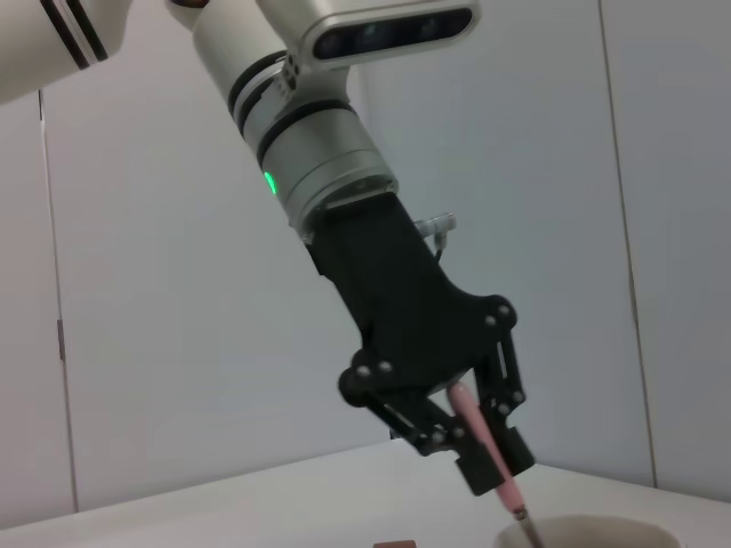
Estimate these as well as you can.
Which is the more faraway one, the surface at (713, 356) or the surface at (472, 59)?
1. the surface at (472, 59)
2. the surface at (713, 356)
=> 1
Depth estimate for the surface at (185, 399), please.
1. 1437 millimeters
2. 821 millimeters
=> 2
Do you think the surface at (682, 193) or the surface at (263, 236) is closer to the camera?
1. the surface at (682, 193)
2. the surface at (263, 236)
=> 1
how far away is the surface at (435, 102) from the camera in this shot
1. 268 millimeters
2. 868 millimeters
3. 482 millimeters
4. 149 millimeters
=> 2
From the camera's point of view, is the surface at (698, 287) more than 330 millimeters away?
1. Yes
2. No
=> 1
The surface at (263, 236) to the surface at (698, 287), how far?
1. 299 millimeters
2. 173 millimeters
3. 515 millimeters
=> 3
